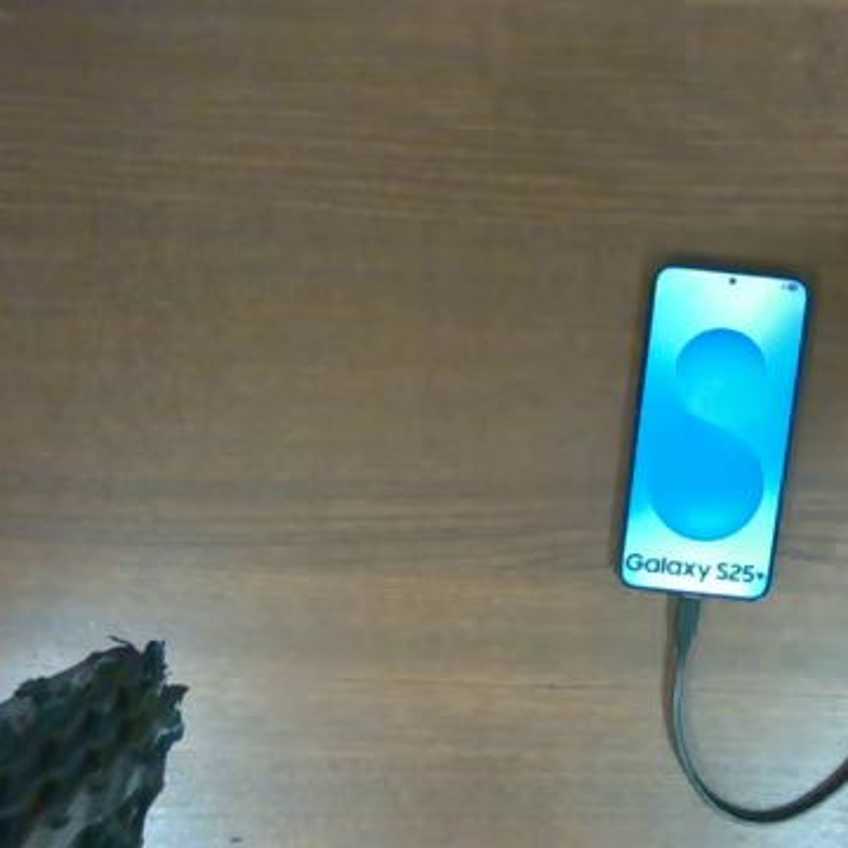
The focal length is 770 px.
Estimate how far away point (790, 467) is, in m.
0.381
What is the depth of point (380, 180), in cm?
36.6
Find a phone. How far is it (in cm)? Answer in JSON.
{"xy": [719, 378], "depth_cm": 36.9}
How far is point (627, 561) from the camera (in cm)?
37.9
